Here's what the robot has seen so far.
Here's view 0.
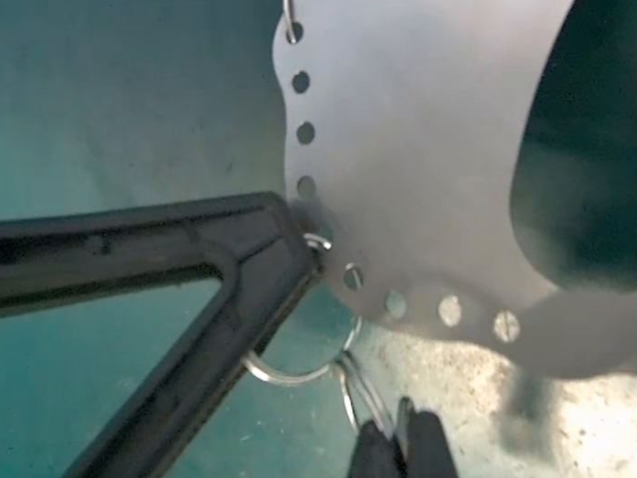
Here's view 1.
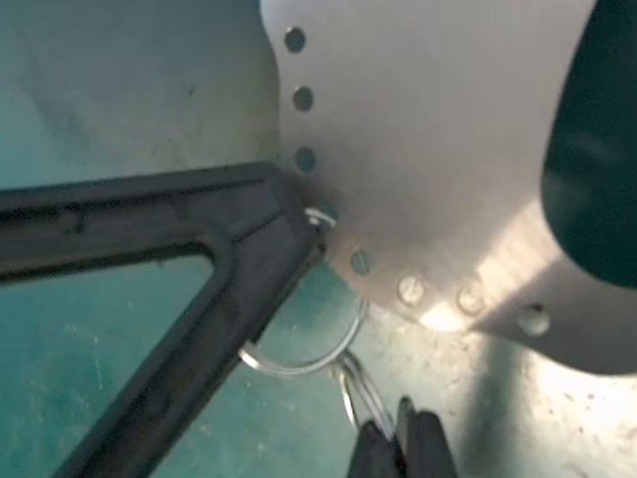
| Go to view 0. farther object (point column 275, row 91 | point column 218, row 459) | point column 218, row 459 |
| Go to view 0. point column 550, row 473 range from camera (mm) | 147 |
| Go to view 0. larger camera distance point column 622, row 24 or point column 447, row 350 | point column 447, row 350 |
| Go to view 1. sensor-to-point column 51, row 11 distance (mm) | 176 |
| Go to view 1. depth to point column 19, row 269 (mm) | 93 |
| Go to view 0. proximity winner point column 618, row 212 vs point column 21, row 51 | point column 618, row 212 |
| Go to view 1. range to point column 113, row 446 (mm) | 91 |
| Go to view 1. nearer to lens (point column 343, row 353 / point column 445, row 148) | point column 445, row 148 |
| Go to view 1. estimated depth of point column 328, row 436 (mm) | 162 |
